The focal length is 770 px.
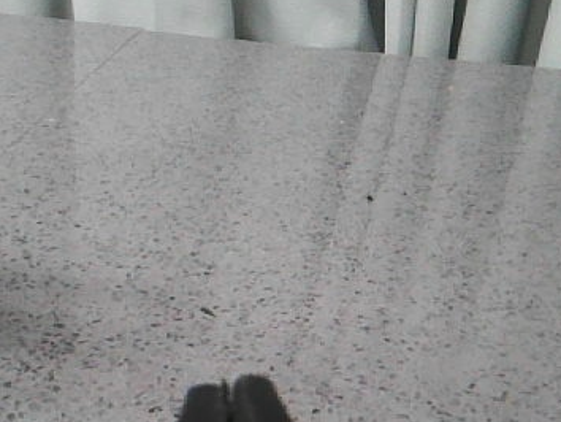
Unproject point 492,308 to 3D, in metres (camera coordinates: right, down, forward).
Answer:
(0.077, 0.036, 0.289)

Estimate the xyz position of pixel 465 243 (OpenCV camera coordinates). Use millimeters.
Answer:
(78, 14, 333)

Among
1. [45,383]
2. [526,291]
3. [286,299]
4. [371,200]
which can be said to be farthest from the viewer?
[371,200]

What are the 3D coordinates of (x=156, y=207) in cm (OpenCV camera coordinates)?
(-5.5, -0.2, 33.9)

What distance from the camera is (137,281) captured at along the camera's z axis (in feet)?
0.93

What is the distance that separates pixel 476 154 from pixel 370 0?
9.85 inches

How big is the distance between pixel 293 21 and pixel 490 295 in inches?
15.77

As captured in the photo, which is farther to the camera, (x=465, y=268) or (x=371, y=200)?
(x=371, y=200)

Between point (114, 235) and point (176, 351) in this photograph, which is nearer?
point (176, 351)

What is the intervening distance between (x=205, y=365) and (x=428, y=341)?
7.8 cm

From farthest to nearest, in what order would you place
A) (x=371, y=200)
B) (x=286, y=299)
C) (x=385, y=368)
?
(x=371, y=200) → (x=286, y=299) → (x=385, y=368)

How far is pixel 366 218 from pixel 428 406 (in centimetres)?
12.4

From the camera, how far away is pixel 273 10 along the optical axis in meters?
0.64

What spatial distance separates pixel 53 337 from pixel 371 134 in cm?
24.5

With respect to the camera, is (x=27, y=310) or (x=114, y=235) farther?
(x=114, y=235)

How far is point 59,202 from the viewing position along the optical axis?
0.34m

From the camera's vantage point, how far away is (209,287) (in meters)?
0.28

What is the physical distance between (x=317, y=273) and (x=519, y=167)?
16.5 cm

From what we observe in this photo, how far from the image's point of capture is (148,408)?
22.4cm

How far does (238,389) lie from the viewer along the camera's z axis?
0.11 metres

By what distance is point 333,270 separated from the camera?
0.996 ft

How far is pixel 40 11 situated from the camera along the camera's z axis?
0.63 meters

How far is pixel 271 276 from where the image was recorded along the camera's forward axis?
29.5 centimetres
